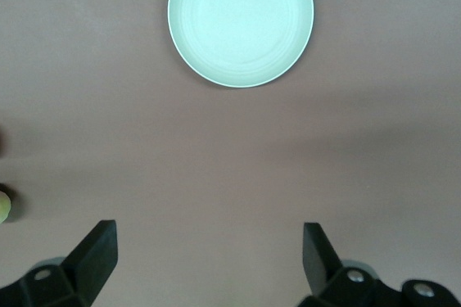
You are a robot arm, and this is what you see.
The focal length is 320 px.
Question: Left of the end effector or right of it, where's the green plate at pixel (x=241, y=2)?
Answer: right

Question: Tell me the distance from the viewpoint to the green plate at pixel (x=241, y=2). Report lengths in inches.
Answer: 19.9

